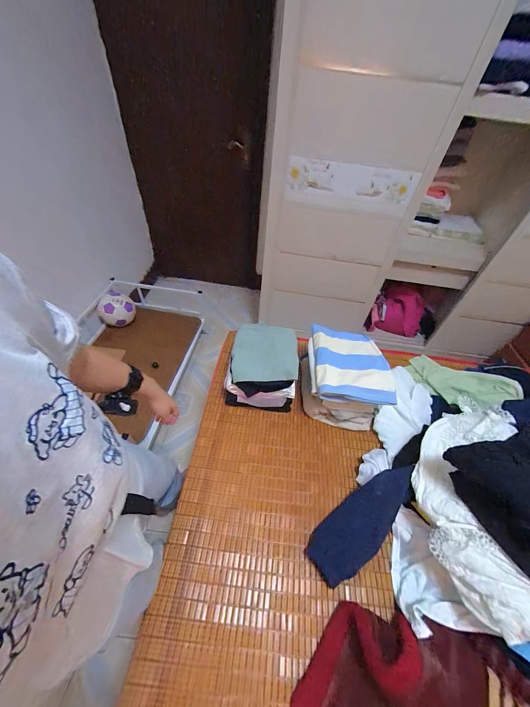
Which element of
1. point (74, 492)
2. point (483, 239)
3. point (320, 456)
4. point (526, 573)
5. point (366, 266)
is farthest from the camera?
point (483, 239)

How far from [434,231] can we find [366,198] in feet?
2.463

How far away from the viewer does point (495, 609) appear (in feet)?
1.627

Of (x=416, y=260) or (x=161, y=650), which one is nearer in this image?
(x=161, y=650)

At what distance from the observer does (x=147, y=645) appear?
545 millimetres

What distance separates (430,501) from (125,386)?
757 mm

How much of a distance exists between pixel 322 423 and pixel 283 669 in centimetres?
59.6

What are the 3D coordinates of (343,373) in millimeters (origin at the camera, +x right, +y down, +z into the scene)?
(260, 66, 850)

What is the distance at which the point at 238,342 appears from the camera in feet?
3.061

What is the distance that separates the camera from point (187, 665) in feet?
1.755

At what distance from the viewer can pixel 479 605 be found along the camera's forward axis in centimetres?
51.9

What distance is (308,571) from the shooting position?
65.1 cm

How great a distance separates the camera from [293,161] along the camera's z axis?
119.1cm

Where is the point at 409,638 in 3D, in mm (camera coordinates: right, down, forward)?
(313, 615, 553)

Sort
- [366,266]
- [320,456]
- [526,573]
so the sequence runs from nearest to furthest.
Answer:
[526,573] < [320,456] < [366,266]

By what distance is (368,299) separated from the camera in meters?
1.638

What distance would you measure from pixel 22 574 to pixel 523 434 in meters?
0.955

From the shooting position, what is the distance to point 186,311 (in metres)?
1.821

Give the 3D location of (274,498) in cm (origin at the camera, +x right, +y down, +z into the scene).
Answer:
(2.9, 43.1, 76.0)

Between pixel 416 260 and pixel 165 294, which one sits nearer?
pixel 416 260

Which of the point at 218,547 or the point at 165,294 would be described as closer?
the point at 218,547

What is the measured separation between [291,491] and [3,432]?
0.749 meters

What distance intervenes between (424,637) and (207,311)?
1.896 metres
